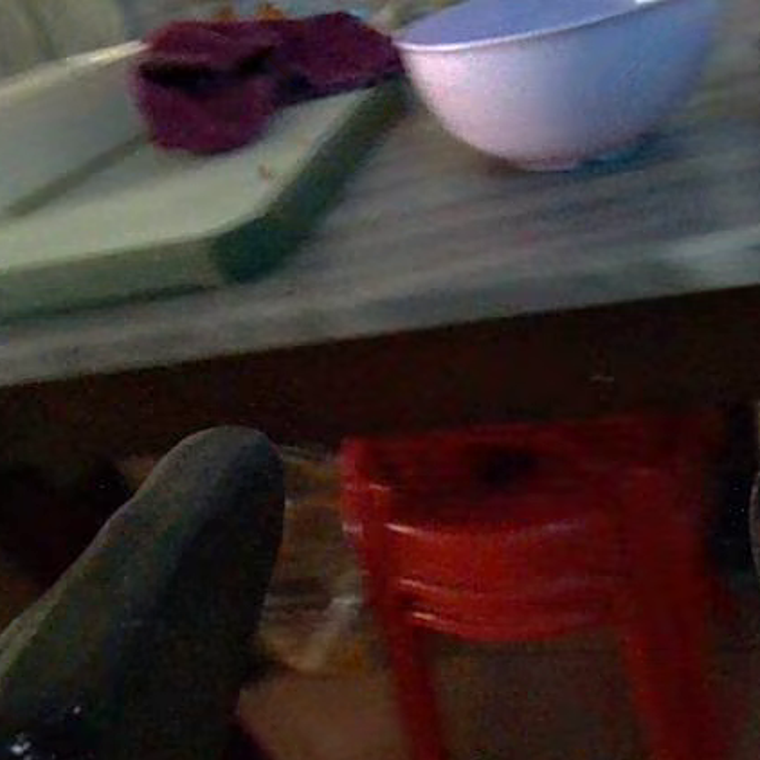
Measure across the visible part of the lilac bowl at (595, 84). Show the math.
Actual size ≈ 11.2 cm
Opposite edges: (413, 84), (694, 84)
Apparent size = 694 − 413 = 281 px
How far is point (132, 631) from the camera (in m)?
0.061
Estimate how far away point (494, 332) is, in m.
0.271
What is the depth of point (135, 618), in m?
0.062
